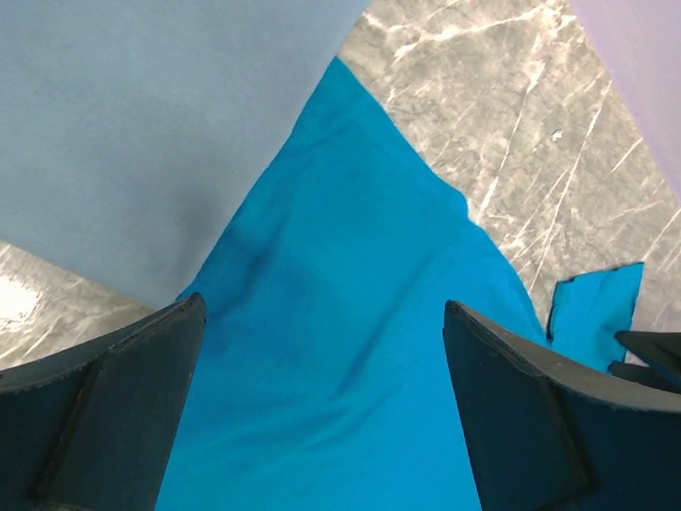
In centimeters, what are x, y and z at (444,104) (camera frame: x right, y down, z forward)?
(8.2, -11.9, 32.1)

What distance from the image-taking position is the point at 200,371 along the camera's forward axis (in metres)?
0.27

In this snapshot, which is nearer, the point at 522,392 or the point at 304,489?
the point at 522,392

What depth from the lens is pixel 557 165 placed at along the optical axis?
15.81 inches

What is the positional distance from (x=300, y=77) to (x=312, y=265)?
0.13m

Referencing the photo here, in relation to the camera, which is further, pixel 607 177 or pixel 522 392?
pixel 607 177

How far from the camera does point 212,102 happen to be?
0.653 feet

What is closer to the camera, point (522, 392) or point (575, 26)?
point (522, 392)

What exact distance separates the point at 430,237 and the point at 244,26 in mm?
206

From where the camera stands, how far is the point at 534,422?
3.15 inches

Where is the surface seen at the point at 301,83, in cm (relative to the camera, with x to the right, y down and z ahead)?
(-1.9, -8.9, 21.2)

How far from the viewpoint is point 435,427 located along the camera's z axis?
0.39 meters

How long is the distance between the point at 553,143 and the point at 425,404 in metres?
0.27

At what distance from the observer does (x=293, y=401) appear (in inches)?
12.09

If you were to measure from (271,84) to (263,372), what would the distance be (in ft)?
0.61

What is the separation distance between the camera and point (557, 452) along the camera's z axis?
7.2 centimetres

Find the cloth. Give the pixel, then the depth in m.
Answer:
(351,351), 0.324 m

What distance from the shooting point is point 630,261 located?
504 millimetres
